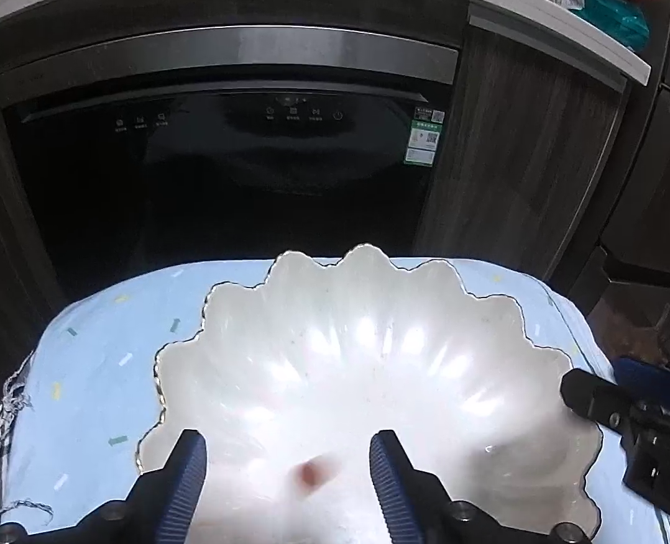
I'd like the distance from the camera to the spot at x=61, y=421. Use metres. Close to 0.21 m.
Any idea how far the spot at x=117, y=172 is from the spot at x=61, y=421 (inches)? Around 13 in, point to point.
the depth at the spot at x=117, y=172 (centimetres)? About 43 cm from the camera.
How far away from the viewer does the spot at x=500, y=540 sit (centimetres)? Around 6 cm.
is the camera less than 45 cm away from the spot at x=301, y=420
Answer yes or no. Yes
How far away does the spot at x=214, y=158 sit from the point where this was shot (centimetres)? It's about 45 cm away.
